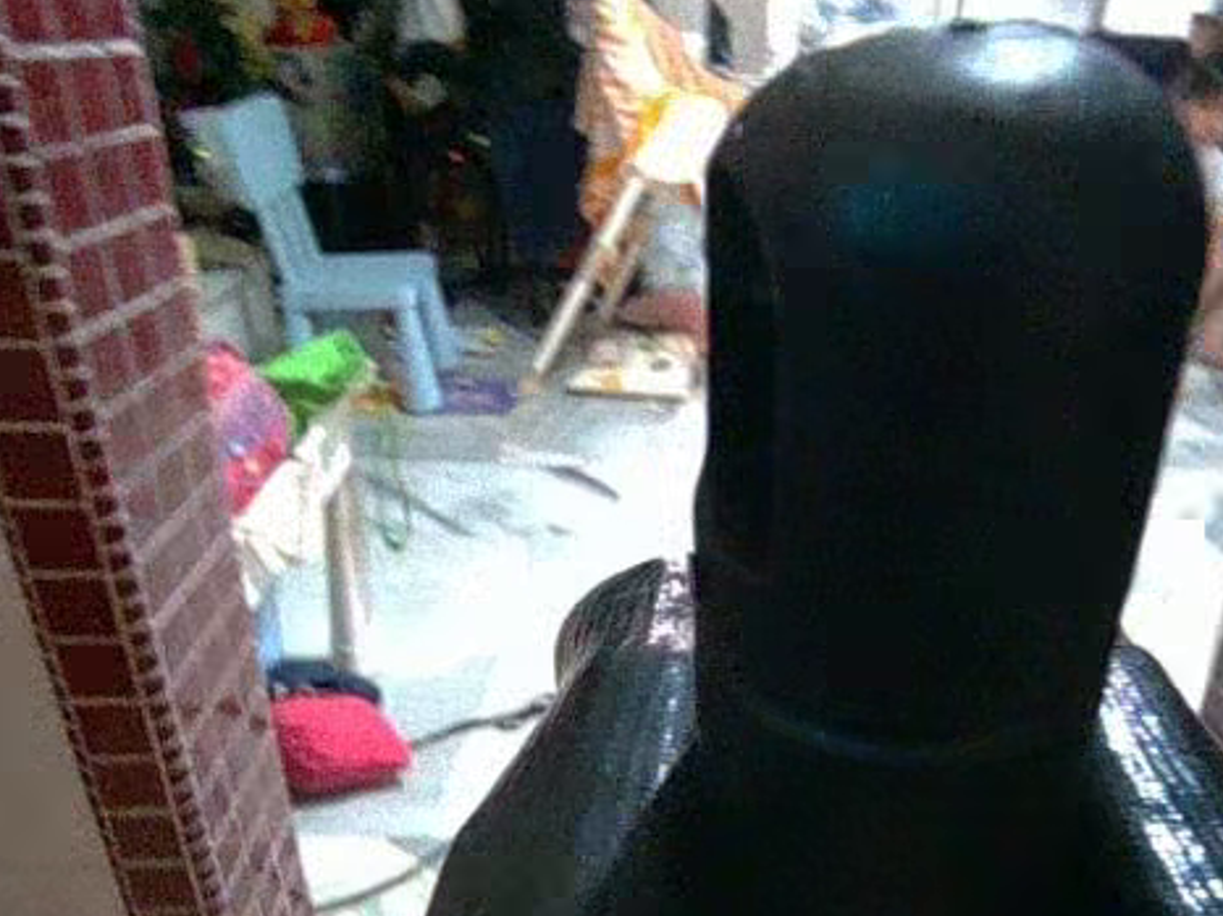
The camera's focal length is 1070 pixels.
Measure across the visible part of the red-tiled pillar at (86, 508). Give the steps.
Physical size ≈ 15.5 cm
Endpoints: (4, 525), (218, 481)
Size in pixels = √((218 − 4)² + (525 − 481)²) = 218 px
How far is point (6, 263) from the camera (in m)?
0.600
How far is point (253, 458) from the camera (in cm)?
104.0
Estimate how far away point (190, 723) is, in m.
0.781
